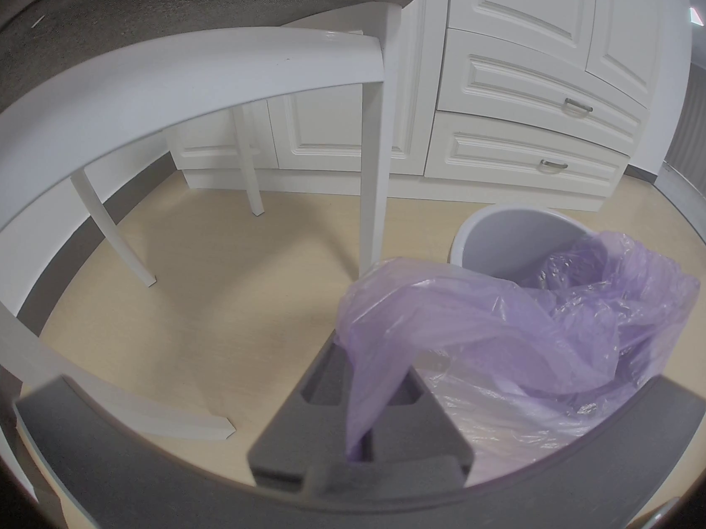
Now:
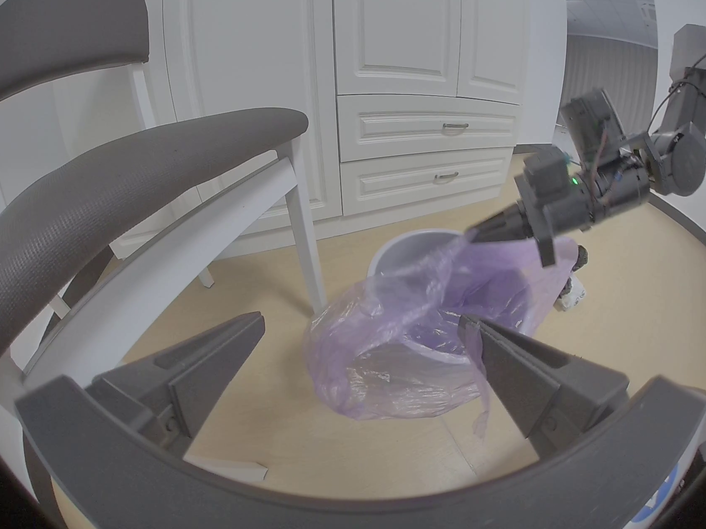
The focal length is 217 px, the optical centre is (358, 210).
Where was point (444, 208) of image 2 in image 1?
[539, 204]
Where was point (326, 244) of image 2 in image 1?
[396, 204]
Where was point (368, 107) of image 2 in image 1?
[483, 51]
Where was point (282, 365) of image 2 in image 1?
[301, 322]
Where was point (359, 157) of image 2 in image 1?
[460, 109]
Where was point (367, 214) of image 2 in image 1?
[451, 183]
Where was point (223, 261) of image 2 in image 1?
[280, 193]
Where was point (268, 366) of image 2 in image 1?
[286, 317]
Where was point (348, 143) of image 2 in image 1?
[451, 88]
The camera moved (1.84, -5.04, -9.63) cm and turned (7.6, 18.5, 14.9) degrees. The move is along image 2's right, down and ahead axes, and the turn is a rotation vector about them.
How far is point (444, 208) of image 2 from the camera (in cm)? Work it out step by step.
In image 1: (539, 204)
Lens distortion: too large to triangulate
Depth by eye ≈ 86.1 cm
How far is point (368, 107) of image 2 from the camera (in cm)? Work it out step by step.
In image 1: (483, 51)
Lens distortion: too large to triangulate
Depth by eye ≈ 54.9 cm
